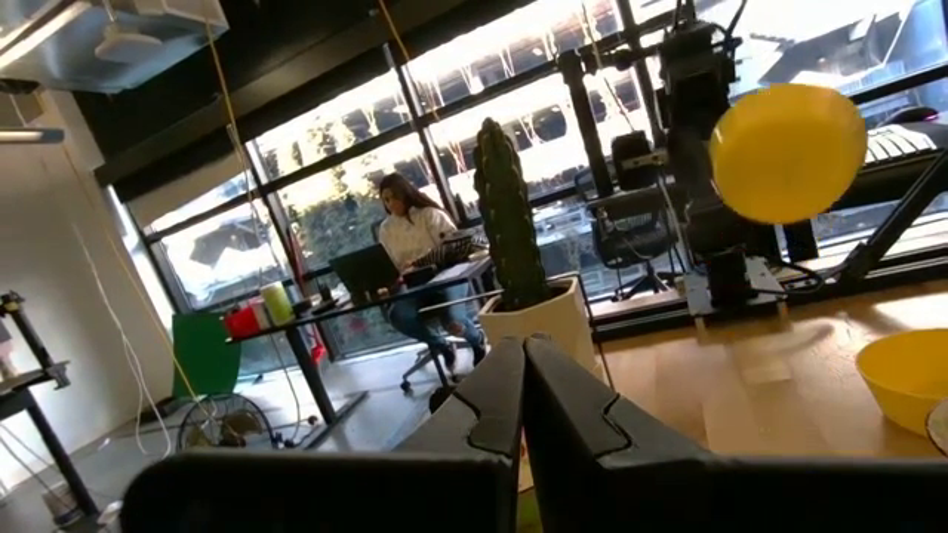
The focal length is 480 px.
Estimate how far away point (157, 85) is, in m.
3.636
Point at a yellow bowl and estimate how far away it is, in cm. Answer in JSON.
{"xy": [904, 361], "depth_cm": 41.2}
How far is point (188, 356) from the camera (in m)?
3.378
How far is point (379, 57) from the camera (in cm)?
327.6
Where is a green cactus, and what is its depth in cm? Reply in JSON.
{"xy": [498, 176], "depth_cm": 58.9}
